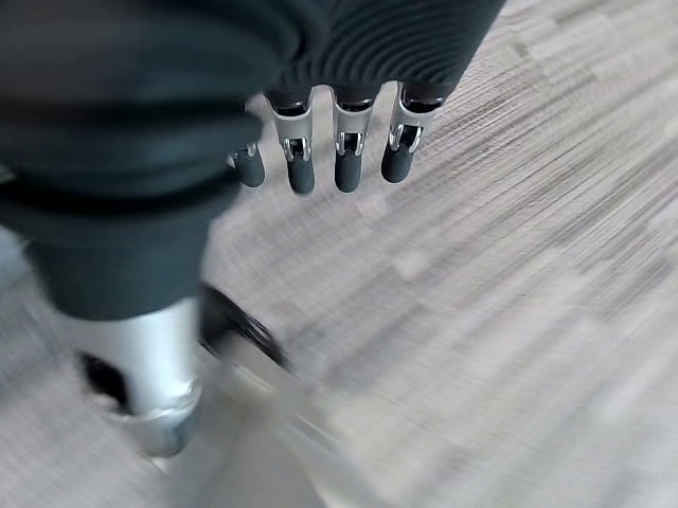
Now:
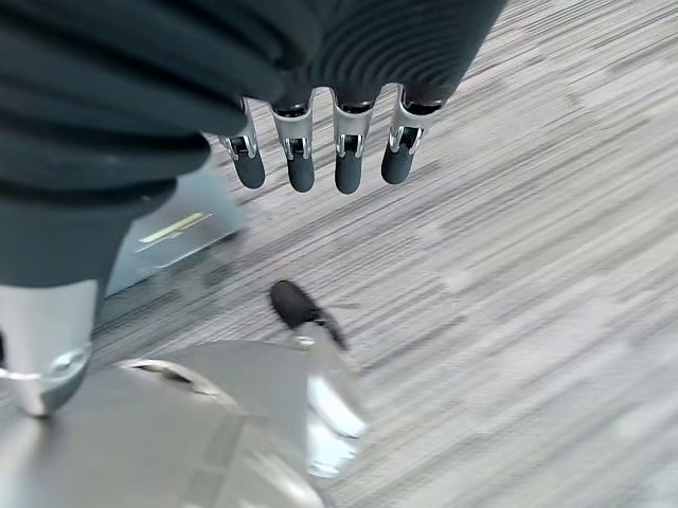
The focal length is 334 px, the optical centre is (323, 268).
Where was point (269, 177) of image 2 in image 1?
hidden
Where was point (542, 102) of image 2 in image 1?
[489, 50]
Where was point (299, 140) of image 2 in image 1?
on the gripper
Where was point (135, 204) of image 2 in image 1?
on the gripper
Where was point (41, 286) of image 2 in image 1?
on the gripper
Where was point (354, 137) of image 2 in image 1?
on the gripper
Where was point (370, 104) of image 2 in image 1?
on the gripper
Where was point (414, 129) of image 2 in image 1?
on the gripper
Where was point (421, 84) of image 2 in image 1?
on the gripper
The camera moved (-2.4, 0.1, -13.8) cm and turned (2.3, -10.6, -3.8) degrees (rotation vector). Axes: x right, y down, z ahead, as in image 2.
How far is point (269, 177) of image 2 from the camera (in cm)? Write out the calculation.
Match in image 1: hidden, so can't triangulate
Estimated depth ≈ 63.3 cm
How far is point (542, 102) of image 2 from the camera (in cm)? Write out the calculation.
Match in image 1: (489, 50)
Lens distortion: small
Corrected for the turn = (489, 50) rotated by (-2.3, 10.6, 3.8) degrees = (585, 58)
Disparity in y = 58 - 102 = -44 px
Pixels from centre = 58 - 268 = -210 px
Depth = (focal length * move down - pixels from centre * move ahead) / disparity = (334 * 0.1 - (-210) * (-13.8)) / (-44) = (33.4 - 2898) / (-44) = -2864.6 / (-44) = 65.1 cm
